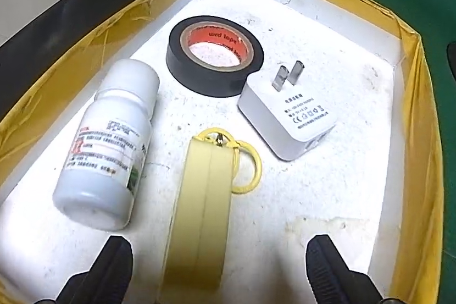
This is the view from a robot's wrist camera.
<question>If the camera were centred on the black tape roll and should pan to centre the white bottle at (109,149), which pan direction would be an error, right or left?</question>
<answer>right</answer>
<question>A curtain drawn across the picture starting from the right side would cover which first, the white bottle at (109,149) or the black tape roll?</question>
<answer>the black tape roll</answer>
